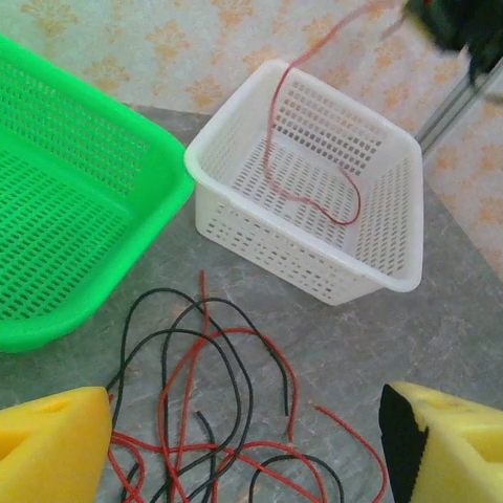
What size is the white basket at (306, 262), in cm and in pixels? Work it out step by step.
Actual size ≈ 26.7 cm
Edge pixels: (208, 122), (422, 258)
Size in the image = √((422 - 208)² + (258 - 122)²) = 254 px
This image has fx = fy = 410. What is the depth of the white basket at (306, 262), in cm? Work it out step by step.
Distance from the camera = focal length × actual size / size in the image = 410 × 26.7 / 254 = 43.1 cm
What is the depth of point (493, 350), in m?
0.550
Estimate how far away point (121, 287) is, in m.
0.397
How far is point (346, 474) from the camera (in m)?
0.365
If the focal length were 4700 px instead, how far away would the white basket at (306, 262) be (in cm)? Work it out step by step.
Distance from the camera = focal length × actual size / size in the image = 4700 × 26.7 / 254 = 494.1 cm
